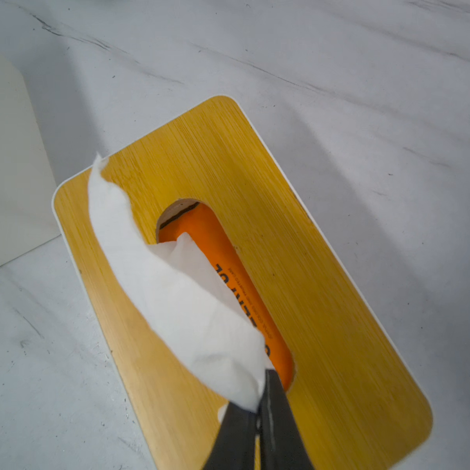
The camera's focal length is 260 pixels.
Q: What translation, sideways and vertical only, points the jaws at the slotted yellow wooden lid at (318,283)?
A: I'd say 3.1 centimetres to the right and 0.4 centimetres up.
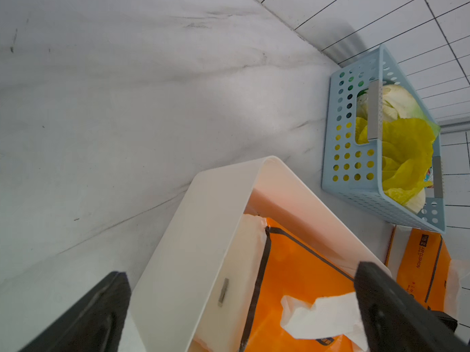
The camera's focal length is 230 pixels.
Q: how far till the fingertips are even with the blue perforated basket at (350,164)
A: Something like 20.5 centimetres.
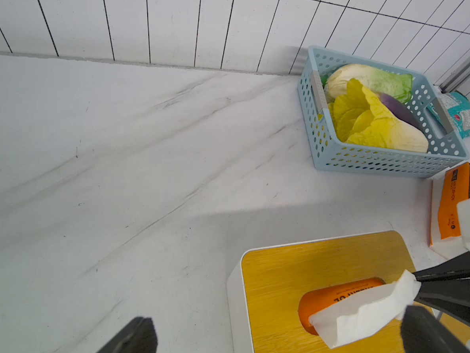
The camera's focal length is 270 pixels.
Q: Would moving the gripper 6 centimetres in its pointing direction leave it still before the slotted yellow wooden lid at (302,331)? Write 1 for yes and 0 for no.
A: 1
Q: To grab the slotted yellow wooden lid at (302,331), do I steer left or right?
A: Hmm, right.
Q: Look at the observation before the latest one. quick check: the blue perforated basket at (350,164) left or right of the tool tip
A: Right for the blue perforated basket at (350,164).
